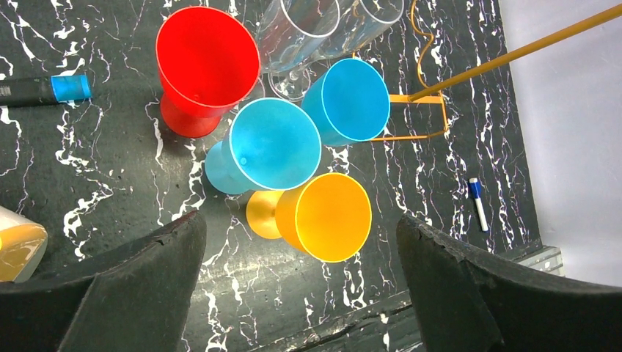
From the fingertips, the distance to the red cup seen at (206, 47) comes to 22.5 cm.
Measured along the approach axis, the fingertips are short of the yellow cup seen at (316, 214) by 11.8 cm.
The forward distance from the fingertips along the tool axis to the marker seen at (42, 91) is 19.8 cm.
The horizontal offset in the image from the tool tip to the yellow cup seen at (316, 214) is 1.5 cm right.
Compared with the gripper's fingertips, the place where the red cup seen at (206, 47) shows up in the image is higher.
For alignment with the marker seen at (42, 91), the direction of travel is left.
